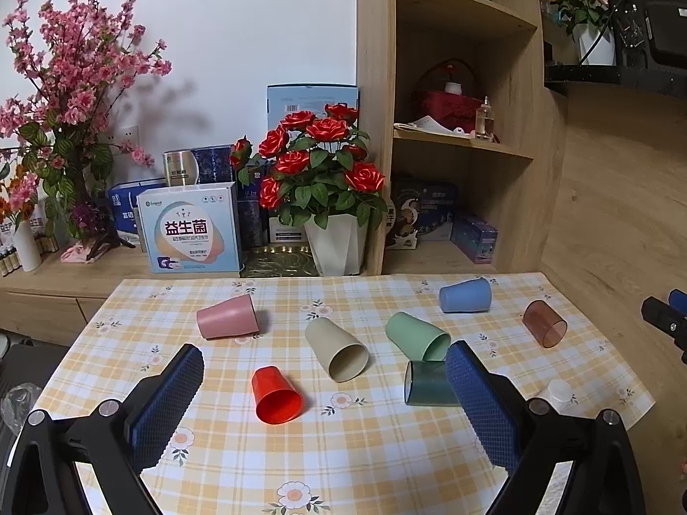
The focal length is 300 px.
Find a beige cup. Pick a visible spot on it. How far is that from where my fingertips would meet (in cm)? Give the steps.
Where the fingertips would meet: pixel (322, 336), depth: about 13.1 cm
Beige cup: pixel (342, 366), depth: about 46.4 cm
Ahead = object depth - fingertip depth = 46.4 - 13.1 = 33.3 cm
Right of the fingertips: about 3.1 cm
Down from the fingertips: about 14.0 cm
Distance = sqrt(ahead^2 + right^2 + down^2) = sqrt(33.3^2 + 3.1^2 + 14.0^2) = 36.3 cm
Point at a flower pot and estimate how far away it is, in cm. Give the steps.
Pixel: (339, 245)
Edges: (310, 247), (364, 243)
Apparent size = sqrt((364 - 310)^2 + (247 - 243)^2) = 54 px
True size: about 13.1 cm
Distance = focal length * true size / apparent size = 300 * 13.1 / 54 = 72.8 cm
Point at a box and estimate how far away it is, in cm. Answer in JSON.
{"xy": [190, 225], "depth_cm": 73.4}
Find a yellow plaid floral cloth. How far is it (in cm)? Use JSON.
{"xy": [369, 470], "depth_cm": 30.3}
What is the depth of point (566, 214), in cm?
63.3
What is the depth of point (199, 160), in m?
0.767
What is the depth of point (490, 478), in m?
0.266
